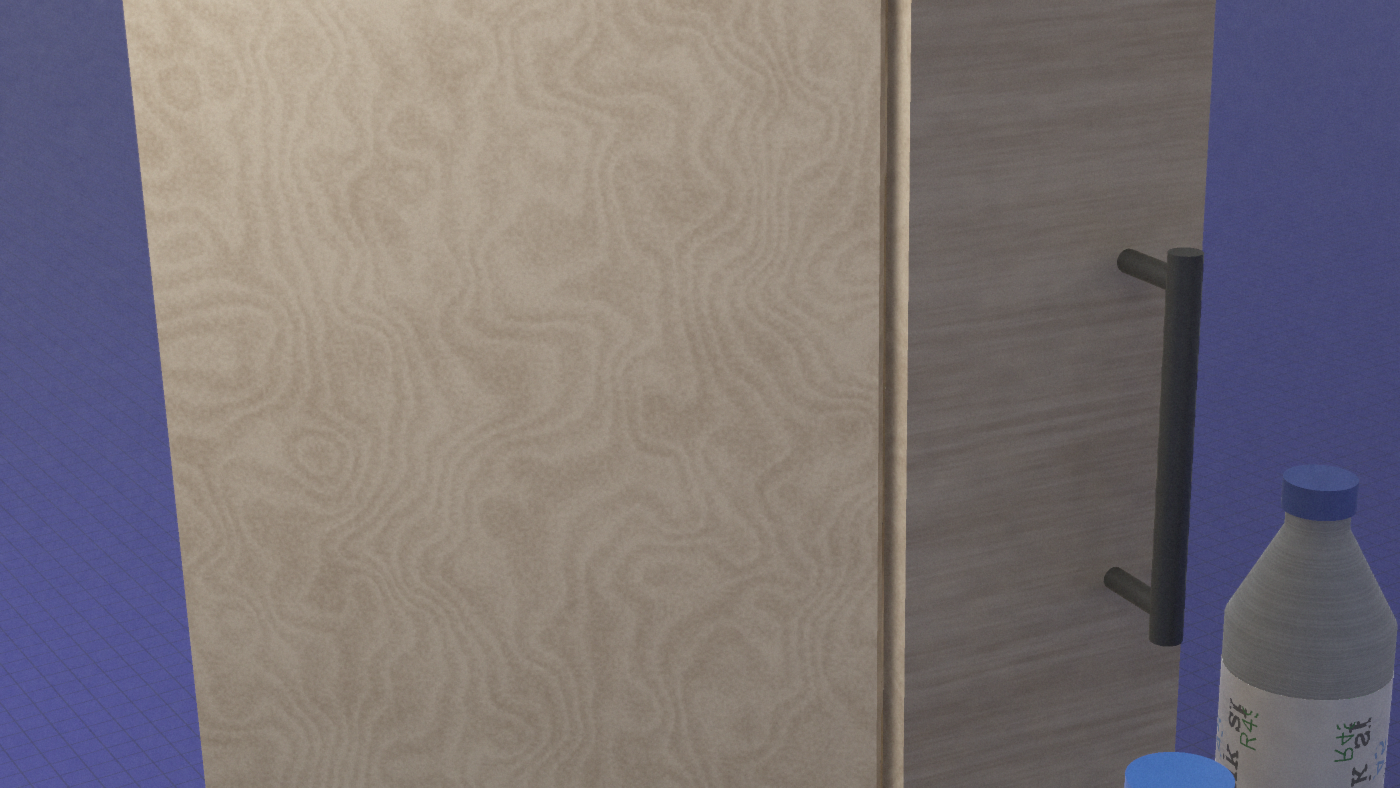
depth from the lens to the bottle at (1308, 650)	884 mm.
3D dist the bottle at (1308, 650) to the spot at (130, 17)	516 mm.
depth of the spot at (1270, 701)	898 mm.
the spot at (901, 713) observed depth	718 mm.
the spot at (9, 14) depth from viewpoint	3461 mm.
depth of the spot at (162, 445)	1564 mm.
